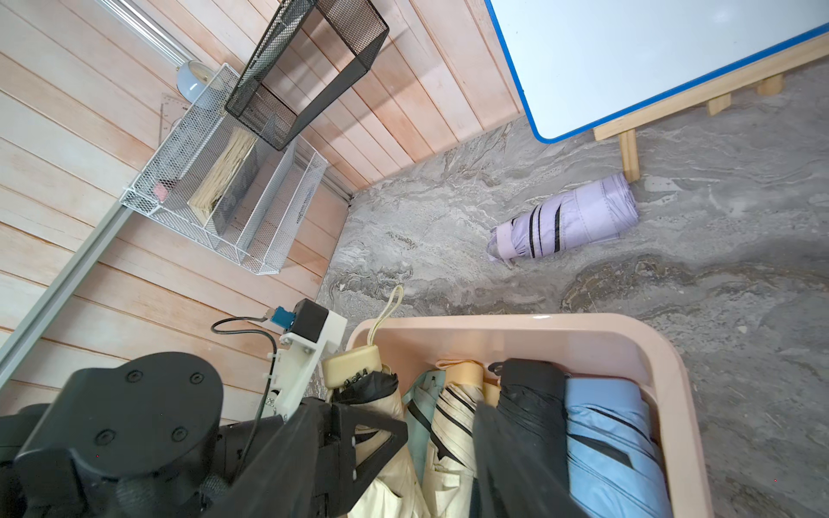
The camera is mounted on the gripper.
Input: If this photo were rotated a quarter turn anticlockwise, which part would the pale pink storage box at pixel (672,358) end up in, bottom or top?
Output: top
Input: Suppose a half-photo thumbnail must exclude the part of the pale pink storage box at pixel (672,358). Which half, right or left, should it show?
Output: left
